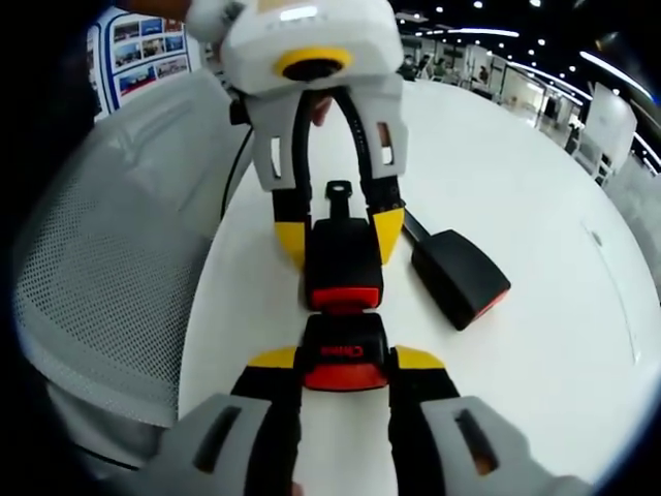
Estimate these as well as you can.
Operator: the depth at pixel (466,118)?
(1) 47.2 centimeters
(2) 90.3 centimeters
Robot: 1
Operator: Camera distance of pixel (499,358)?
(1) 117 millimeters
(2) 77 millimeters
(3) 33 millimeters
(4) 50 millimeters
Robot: 1
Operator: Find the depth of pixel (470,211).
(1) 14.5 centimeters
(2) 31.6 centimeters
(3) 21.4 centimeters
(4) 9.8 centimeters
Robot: 3
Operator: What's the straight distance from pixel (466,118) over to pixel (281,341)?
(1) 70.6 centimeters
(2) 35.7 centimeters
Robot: 1
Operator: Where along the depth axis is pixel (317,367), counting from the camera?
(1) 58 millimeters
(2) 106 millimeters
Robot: 2
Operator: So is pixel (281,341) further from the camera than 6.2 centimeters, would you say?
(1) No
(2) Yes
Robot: 2
